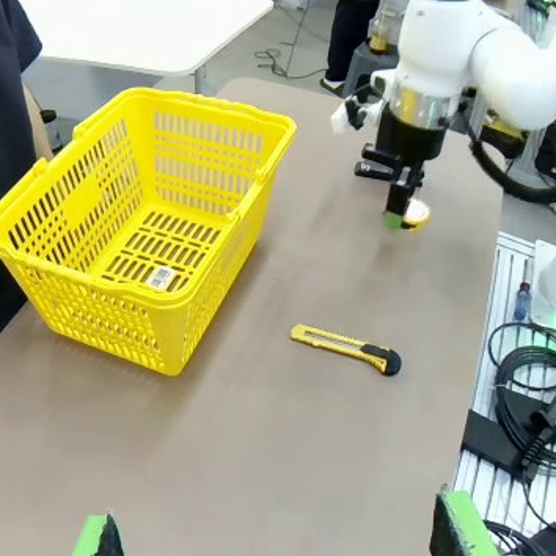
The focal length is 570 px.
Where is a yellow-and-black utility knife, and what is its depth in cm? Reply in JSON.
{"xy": [380, 358], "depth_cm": 69.3}
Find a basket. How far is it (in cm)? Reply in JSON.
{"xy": [126, 237], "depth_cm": 81.3}
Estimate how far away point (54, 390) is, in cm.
66.5
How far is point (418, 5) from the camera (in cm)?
55.6
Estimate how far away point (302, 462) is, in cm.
61.9
